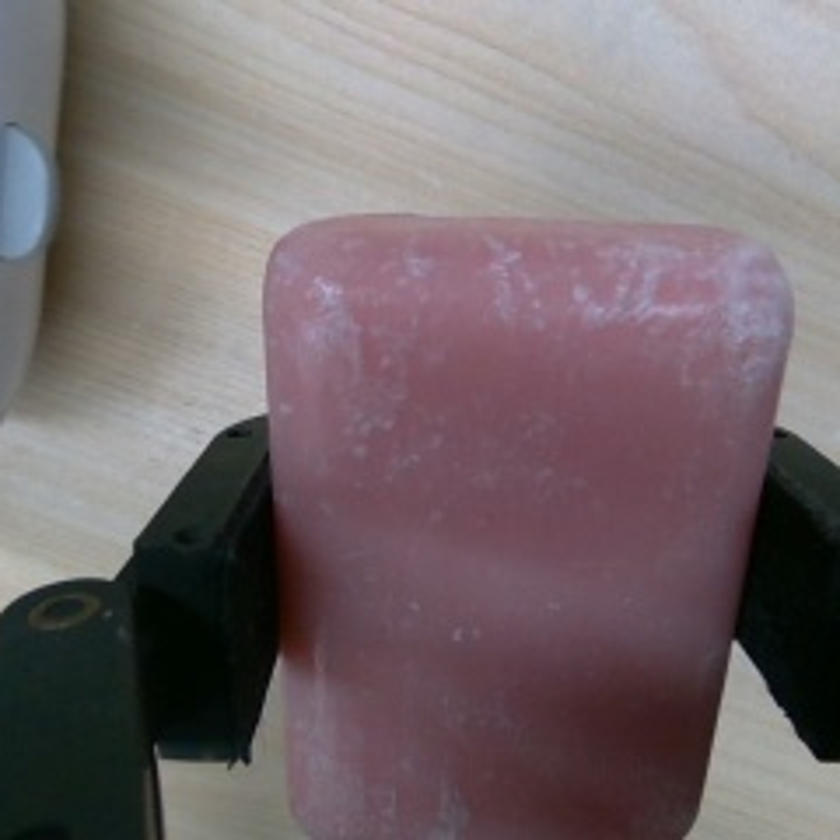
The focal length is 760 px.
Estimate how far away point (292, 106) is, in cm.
15.1
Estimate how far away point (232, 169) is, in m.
0.156
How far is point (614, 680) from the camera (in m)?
0.080
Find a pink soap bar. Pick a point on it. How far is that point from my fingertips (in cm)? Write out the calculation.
Where the fingertips would meet: at (493, 463), depth ≈ 11.2 cm
Pink soap bar: at (530, 365), depth ≈ 7.0 cm
Ahead = object depth − fingertip depth = 7.0 − 11.2 = -4.2 cm
Right of the fingertips ≈ 0.0 cm
Down from the fingertips ≈ -1.1 cm
Distance = √(ahead² + right² + down²) = √((-4.2)² + 0.0² + (-1.1)²) = 4.3 cm
